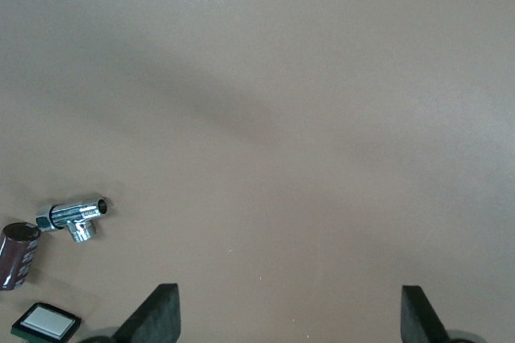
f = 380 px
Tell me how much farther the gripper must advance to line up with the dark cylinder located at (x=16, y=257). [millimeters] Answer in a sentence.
Measured along the approach axis, the fingertips are short of the dark cylinder located at (x=16, y=257) by 188 millimeters.
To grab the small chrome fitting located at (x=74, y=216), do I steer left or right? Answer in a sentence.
To bring the tool in line with the small chrome fitting located at (x=74, y=216), nudge it left.
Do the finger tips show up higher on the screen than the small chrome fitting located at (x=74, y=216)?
No.
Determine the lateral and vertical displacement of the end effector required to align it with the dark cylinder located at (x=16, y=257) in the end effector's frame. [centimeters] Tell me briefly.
It's 27.2 centimeters left and 4.4 centimeters down.
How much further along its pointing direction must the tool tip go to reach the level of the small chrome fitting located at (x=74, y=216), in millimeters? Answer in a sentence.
Projected onto the approach axis, the distance from the fingertips to the small chrome fitting located at (x=74, y=216) comes to 185 millimeters.
